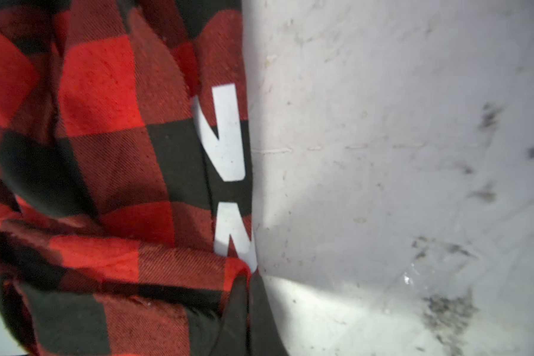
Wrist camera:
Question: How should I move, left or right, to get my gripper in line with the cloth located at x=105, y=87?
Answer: left

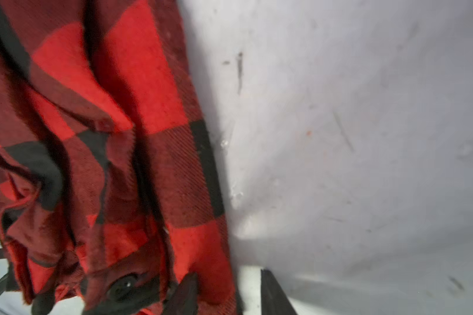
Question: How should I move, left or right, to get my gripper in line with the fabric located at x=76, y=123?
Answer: left

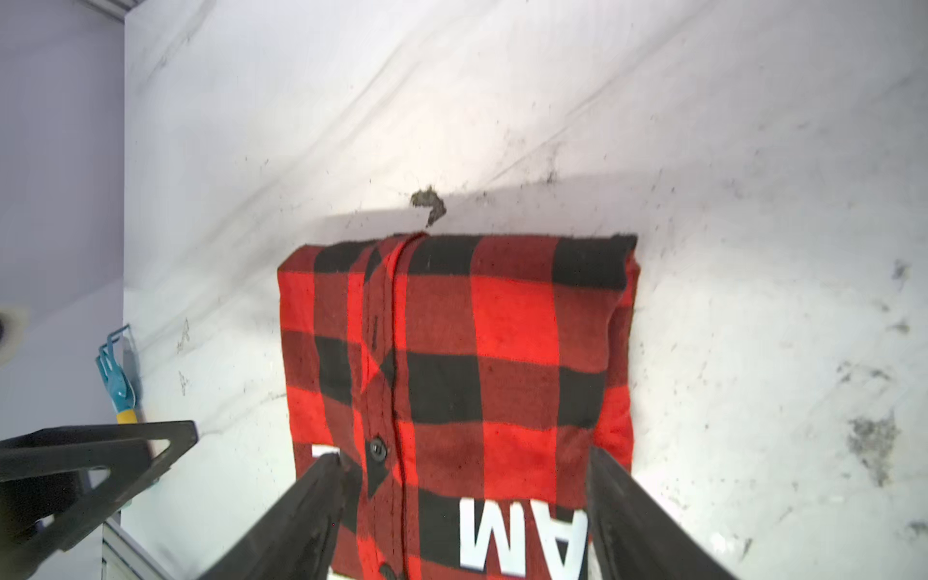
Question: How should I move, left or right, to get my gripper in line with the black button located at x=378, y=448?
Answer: left

